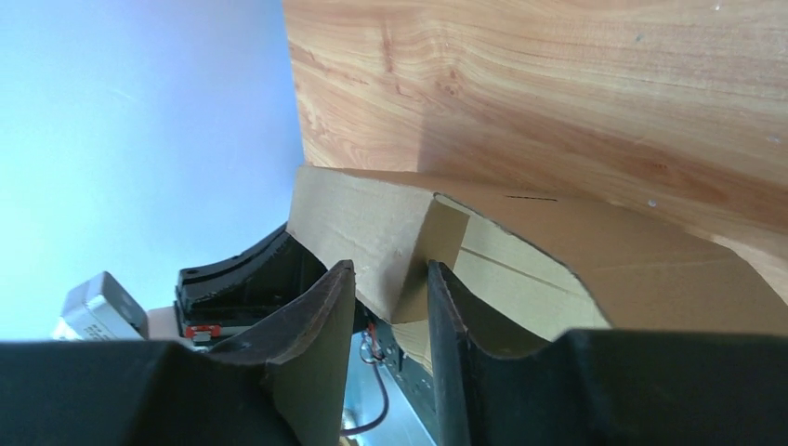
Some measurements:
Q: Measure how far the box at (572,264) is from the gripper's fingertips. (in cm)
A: 7.0 centimeters
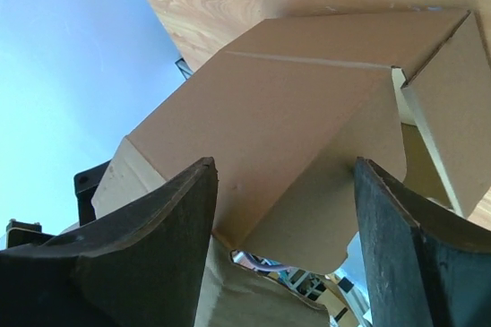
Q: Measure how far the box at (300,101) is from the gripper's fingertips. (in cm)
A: 3.7 centimeters
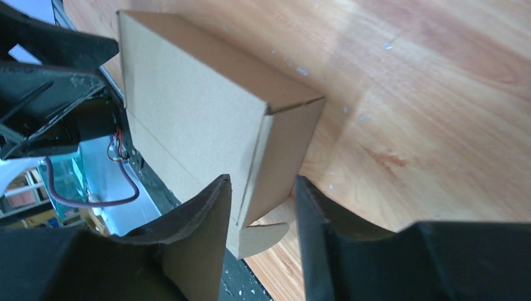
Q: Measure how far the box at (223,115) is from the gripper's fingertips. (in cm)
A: 4.3 centimeters
